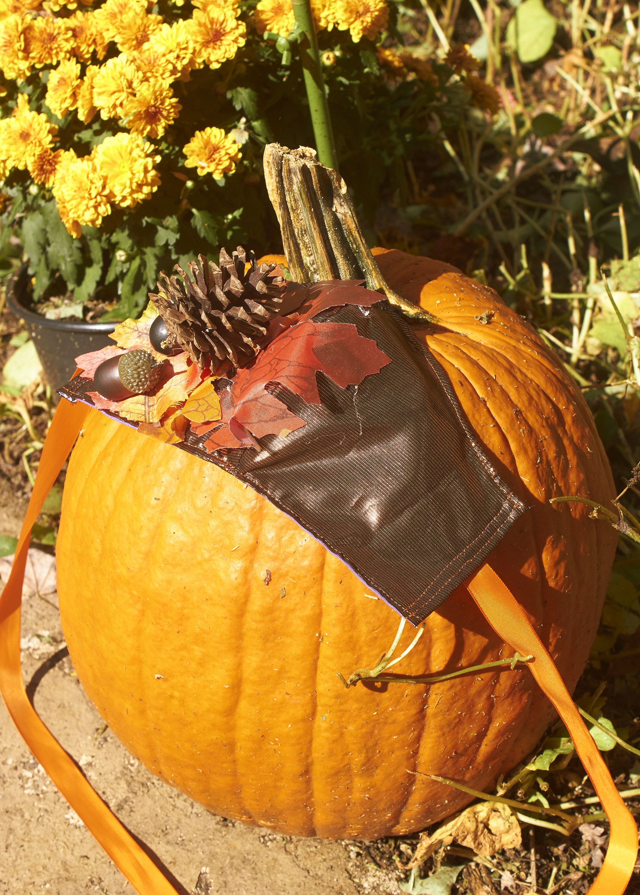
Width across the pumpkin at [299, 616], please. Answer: Approximately 25.6 cm
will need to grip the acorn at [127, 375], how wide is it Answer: Approximately 1.9 cm
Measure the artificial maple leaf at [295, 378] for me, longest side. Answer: Approximately 8.0 cm
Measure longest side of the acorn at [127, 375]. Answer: Approximately 3.3 cm
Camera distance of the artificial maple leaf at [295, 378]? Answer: Approximately 42.8 cm
